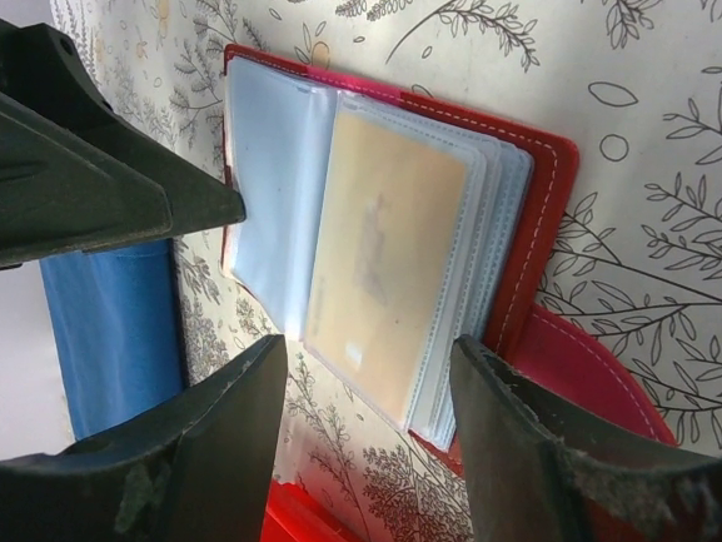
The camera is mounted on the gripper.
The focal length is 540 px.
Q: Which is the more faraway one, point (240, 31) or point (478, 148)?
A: point (240, 31)
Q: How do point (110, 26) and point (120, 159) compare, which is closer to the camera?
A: point (120, 159)
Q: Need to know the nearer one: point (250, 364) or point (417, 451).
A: point (250, 364)
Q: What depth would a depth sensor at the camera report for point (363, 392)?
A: 184 mm
